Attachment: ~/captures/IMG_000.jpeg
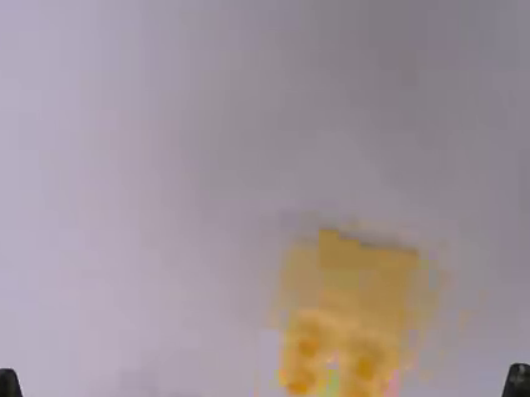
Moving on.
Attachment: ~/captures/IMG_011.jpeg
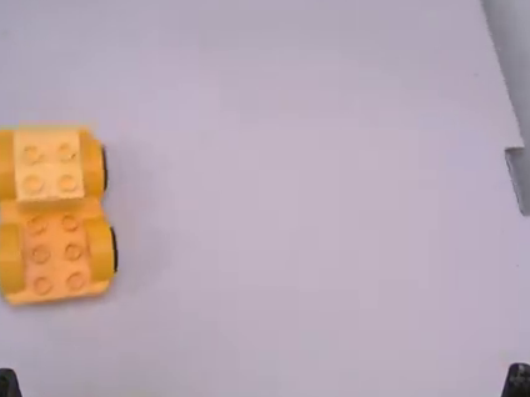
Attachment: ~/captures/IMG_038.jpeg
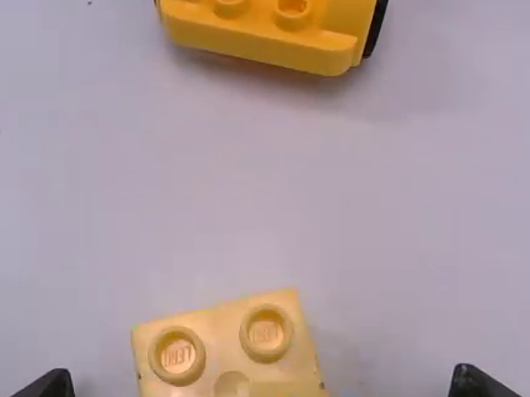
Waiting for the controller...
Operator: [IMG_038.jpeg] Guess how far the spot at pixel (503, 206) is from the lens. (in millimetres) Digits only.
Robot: 125
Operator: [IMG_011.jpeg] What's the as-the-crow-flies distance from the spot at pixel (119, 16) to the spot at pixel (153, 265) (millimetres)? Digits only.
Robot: 168
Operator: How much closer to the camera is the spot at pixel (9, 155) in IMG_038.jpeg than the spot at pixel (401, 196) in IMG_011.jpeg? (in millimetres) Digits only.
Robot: 259
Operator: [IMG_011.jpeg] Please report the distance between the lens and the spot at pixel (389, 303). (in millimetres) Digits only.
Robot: 352
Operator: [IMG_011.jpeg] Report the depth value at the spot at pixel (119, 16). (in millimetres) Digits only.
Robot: 329
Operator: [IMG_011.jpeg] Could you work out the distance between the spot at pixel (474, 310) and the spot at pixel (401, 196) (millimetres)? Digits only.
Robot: 106
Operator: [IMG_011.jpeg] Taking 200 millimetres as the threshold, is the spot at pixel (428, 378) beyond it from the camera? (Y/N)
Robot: Y.
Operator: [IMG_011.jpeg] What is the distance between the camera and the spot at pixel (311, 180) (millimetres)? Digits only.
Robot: 354
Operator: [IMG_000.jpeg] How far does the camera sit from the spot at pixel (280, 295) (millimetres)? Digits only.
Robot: 164
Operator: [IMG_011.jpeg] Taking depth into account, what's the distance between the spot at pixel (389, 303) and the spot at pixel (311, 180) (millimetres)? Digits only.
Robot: 105
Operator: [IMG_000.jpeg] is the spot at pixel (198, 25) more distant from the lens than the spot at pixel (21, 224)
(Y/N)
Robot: N.
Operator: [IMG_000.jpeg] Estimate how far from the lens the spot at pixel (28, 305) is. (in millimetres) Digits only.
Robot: 219
